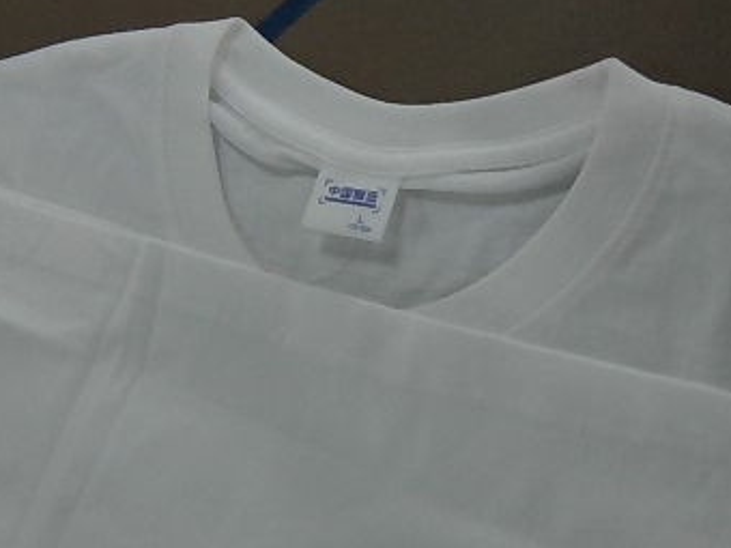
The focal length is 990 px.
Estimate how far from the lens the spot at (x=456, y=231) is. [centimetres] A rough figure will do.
Approximately 33 centimetres.

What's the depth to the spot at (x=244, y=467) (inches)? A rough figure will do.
Around 13 inches.

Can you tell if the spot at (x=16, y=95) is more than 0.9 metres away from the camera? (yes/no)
No.

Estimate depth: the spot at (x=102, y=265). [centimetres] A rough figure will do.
I'd estimate 37 centimetres.

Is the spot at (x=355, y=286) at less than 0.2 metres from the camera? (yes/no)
No.

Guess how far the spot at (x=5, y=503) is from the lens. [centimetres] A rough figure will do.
36 centimetres from the camera.

